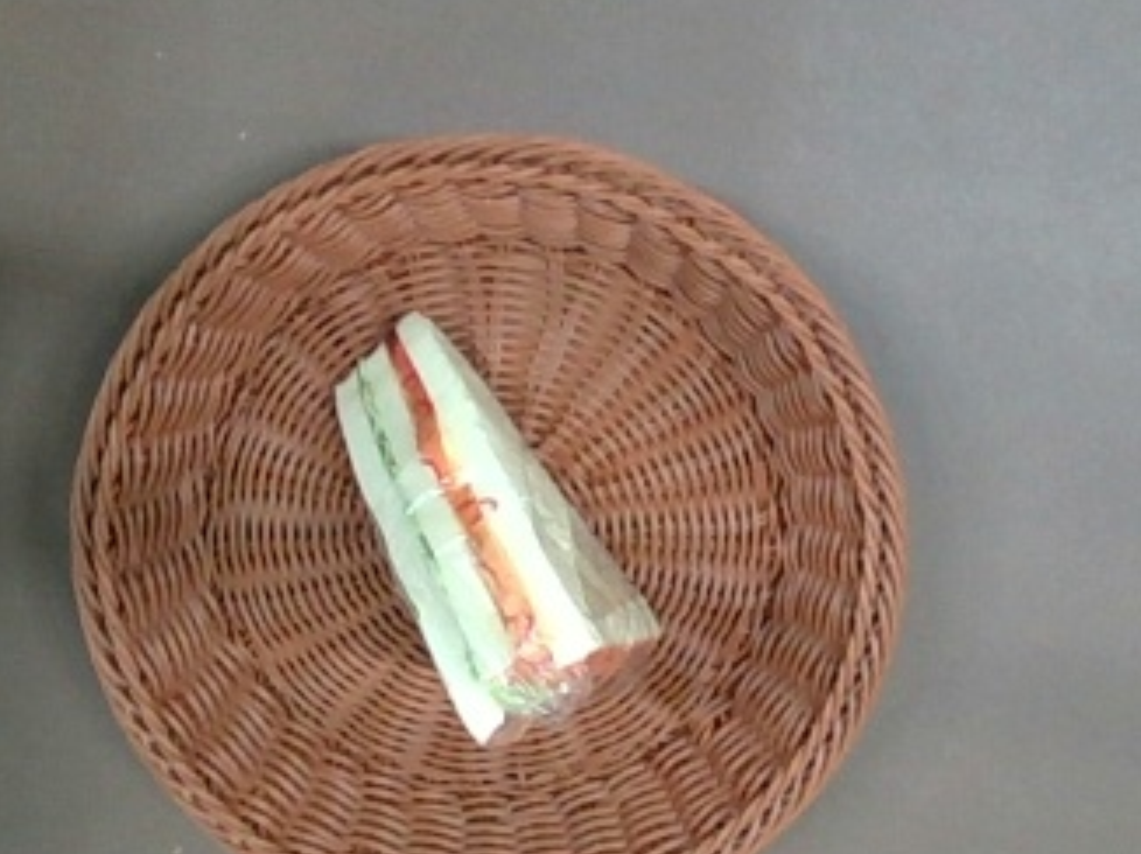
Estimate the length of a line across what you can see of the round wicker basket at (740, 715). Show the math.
Physical span ≈ 29.2 cm
Opposite edges: (71, 539), (904, 539)
Apparent span = 904 - 71 = 833 px
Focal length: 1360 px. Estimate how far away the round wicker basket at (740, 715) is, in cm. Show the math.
Distance = focal length · physical span / apparent span = 1360 · 29.2 / 833 = 47.7 cm
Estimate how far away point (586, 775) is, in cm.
53.0
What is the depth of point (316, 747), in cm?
53.0
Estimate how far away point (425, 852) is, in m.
0.515
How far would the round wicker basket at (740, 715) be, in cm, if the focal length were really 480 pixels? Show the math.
Distance = focal length · physical span / apparent span = 480 · 29.2 / 833 = 16.8 cm
